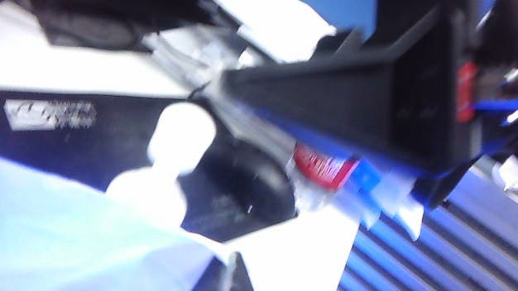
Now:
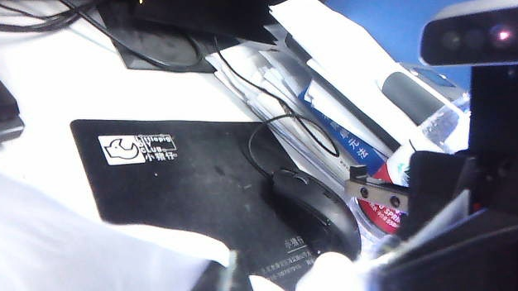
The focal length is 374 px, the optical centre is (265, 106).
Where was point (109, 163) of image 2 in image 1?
[13, 127]
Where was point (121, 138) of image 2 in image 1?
[32, 103]
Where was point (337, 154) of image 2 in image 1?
hidden
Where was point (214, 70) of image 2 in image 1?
[153, 49]
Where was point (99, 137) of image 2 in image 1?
[7, 101]
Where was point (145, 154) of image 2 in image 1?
[58, 118]
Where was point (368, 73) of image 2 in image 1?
[303, 38]
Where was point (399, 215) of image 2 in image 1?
[329, 165]
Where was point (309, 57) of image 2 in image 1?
[240, 23]
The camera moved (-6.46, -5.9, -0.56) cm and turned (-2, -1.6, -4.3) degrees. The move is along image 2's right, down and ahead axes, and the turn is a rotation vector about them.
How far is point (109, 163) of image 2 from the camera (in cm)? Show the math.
Same point in image 1: (13, 127)
Lens distortion: small
Without the rotation = (13, 127) rotated by (2, 1.6, 4.3) degrees = (28, 95)
Disparity in x = 28 − 109 = -81 px
Pixels from centre = 28 − 265 = -237 px
Depth = (focal length × move right − pixels from centre × move ahead) / disparity = (374 × (-6.46) − (-237) × (-0.56)) / (-81) = (-2416.04 − 132.72) / (-81) = -2548.76 / (-81) = 31.5 cm
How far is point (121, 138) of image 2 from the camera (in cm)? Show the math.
Same point in image 1: (32, 103)
Lens distortion: small
Without the rotation = (32, 103) rotated by (2, 1.6, 4.3) degrees = (47, 73)
Disparity in x = 47 − 121 = -74 px
Pixels from centre = 47 − 265 = -218 px
Depth = (focal length × move right − pixels from centre × move ahead) / disparity = (374 × (-6.46) − (-218) × (-0.56)) / (-74) = (-2416.04 − 122.08) / (-74) = -2538.12 / (-74) = 34.3 cm
